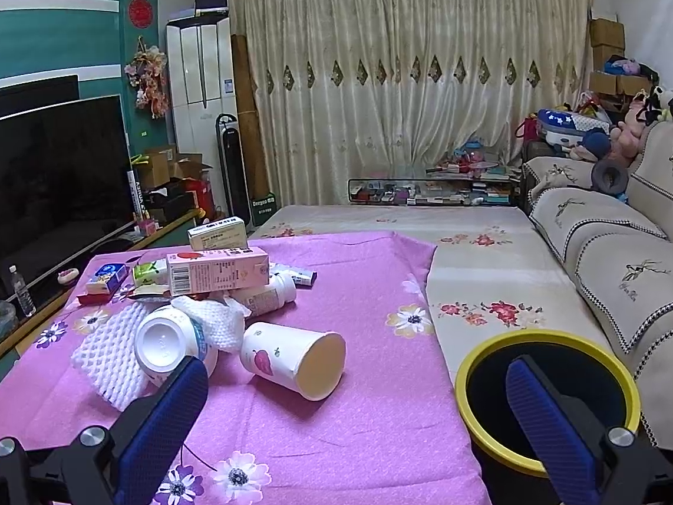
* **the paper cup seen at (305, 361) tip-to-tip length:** 0.098 m
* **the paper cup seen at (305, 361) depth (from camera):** 0.290 m
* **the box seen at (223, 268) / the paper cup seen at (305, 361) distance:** 0.162 m
